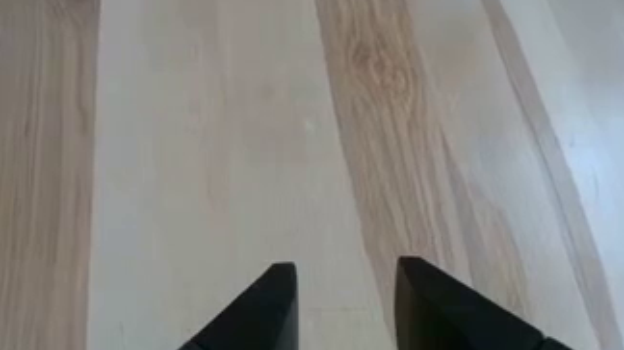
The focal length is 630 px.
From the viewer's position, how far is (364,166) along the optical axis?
0.235 metres

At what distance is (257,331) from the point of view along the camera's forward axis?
0.247 feet

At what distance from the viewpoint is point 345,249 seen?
0.214m

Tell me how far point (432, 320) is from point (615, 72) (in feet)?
0.935

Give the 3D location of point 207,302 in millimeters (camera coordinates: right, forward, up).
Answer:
(-32, 187, -39)

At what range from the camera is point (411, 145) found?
24.9 cm

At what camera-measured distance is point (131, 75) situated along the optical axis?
0.218 metres

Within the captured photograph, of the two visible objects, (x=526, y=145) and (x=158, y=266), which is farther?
(x=526, y=145)

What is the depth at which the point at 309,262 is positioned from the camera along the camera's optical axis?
20.7 centimetres

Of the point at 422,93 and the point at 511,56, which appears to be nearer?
the point at 422,93

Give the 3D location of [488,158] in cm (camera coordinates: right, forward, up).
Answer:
(7.3, 26.0, 0.7)

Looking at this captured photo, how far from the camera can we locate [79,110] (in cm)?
20.4

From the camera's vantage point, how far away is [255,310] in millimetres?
83

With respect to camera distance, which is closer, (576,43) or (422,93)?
(422,93)

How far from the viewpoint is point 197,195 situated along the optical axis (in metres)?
0.204

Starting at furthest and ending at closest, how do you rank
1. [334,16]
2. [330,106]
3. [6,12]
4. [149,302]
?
[334,16]
[330,106]
[6,12]
[149,302]

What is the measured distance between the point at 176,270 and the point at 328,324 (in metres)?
0.051

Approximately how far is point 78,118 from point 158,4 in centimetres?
6.2

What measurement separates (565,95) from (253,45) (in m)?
0.154

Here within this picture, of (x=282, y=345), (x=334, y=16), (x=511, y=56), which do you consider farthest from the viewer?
(x=511, y=56)

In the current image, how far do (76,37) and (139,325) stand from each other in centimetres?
10.6

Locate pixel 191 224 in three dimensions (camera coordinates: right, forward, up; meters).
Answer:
(-0.039, 0.198, -0.016)

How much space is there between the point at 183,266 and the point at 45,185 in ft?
0.160
